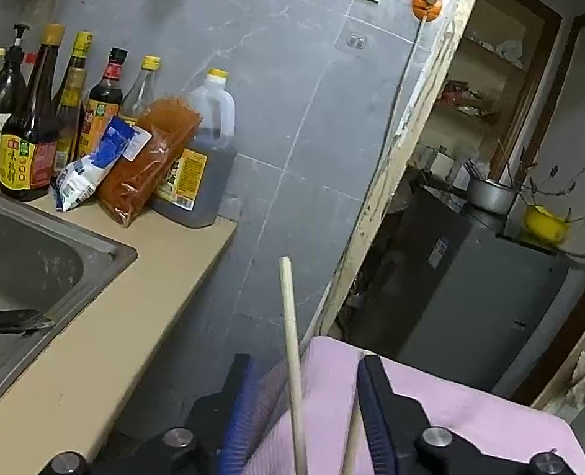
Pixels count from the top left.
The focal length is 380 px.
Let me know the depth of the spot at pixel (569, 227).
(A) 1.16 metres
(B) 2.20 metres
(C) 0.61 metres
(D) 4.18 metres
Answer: (A)
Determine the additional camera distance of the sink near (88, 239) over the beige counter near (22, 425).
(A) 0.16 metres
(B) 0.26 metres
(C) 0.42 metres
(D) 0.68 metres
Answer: (B)
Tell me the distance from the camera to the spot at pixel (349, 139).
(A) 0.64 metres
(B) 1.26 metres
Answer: (A)
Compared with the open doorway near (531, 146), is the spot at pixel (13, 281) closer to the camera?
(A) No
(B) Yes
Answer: (B)
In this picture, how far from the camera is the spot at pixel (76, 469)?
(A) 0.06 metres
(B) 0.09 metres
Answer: (A)
